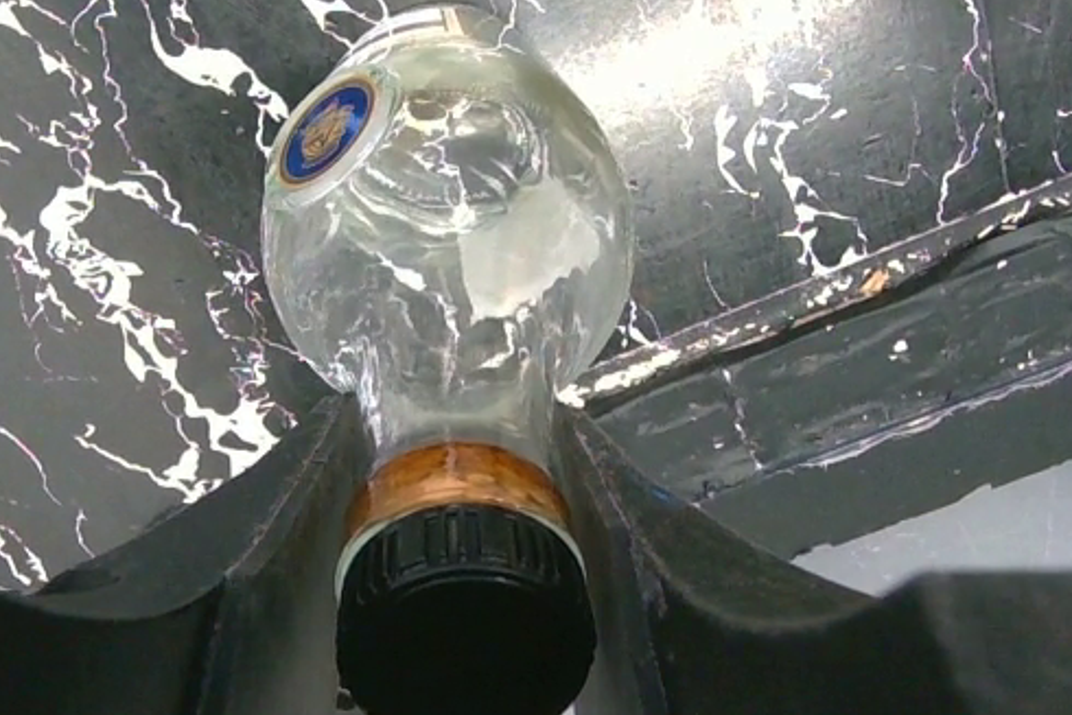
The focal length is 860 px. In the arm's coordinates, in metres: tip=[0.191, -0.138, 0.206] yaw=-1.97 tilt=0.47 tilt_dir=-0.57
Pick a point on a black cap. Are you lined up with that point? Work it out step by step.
Black cap: pixel (464, 626)
Spot straight below the gripper: (454, 422)
Offset right in the picture ~ -0.003 m
Offset up in the picture ~ 0.004 m
Picture right, in the arm's axes = (cos(yaw), sin(yaw)) = (cos(-1.97), sin(-1.97)) = (-0.389, -0.921)
Picture up, in the arm's axes = (-sin(yaw), cos(yaw)) = (0.921, -0.389)
Move = offset right * picture right + offset up * picture up = -0.003 * (-0.389, -0.921) + 0.004 * (0.921, -0.389) = (0.005, 0.001) m
New position = tip + move = (0.191, -0.138) + (0.005, 0.001) = (0.196, -0.137) m
Length of the move = sqrt(0.005**2 + 0.001**2) = 0.005 m
Lined up (within 0.02 m)? 0.005 < 0.02, so yes
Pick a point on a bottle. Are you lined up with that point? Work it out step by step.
Bottle: pixel (449, 213)
Spot straight below the gripper: (454, 422)
Offset right in the picture ~ 0.000 m
Offset up in the picture ~ 0.031 m
Picture right, in the arm's axes = (cos(yaw), sin(yaw)) = (cos(-1.97), sin(-1.97)) = (-0.389, -0.921)
Picture up, in the arm's axes = (-sin(yaw), cos(yaw)) = (0.921, -0.389)
Move = offset right * picture right + offset up * picture up = 0.000 * (-0.389, -0.921) + 0.031 * (0.921, -0.389) = (0.029, -0.012) m
New position = tip + move = (0.191, -0.138) + (0.029, -0.012) = (0.220, -0.150) m
Length of the move = sqrt(0.029**2 + (-0.012)**2) = 0.031 m
Lined up (within 0.02 m)? 0.031 >= 0.02, so no
